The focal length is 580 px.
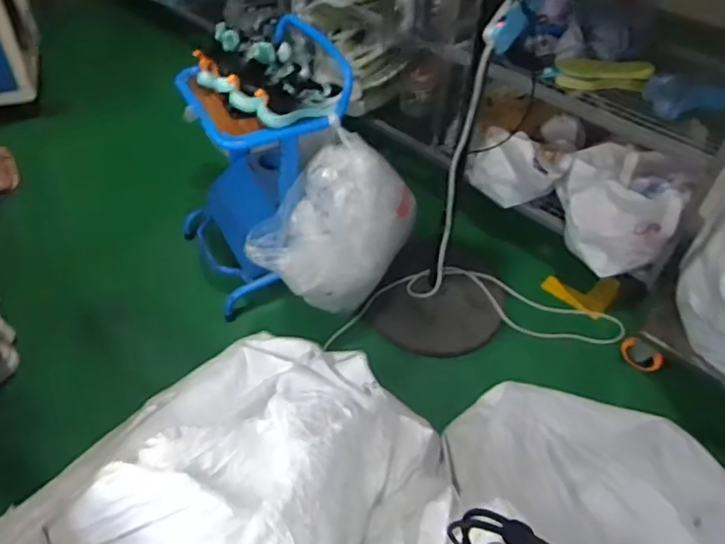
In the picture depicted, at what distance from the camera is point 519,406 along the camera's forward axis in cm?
114.7

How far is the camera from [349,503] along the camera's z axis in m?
0.722

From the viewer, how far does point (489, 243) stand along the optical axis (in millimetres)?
1692

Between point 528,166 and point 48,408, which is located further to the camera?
point 528,166

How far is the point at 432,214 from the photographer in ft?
6.045

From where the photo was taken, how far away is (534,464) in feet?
3.238

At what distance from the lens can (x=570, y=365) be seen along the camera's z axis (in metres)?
1.615

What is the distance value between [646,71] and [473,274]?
68.0 centimetres

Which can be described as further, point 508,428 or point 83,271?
point 83,271

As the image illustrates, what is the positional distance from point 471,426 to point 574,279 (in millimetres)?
733

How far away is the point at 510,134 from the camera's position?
5.276 ft

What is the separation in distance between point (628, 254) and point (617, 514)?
32.74 inches

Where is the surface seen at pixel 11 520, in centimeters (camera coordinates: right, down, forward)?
(-58.9, 41.2, 98.1)

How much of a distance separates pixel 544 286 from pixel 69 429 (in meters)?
1.300

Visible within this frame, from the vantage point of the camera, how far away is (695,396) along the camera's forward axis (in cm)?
148.1

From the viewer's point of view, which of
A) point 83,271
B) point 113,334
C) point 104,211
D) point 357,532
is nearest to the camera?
point 357,532

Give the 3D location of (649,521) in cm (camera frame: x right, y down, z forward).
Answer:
(40.1, 34.5, 86.4)

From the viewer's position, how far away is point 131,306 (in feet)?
5.311

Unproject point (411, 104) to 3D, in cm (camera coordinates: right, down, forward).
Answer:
(16.5, -56.5, 189.0)

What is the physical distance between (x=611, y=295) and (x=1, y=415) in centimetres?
159.6

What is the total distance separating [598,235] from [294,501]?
118.6cm

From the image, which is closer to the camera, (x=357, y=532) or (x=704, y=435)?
(x=357, y=532)

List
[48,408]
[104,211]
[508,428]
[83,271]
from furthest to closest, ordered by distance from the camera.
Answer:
[104,211], [83,271], [48,408], [508,428]
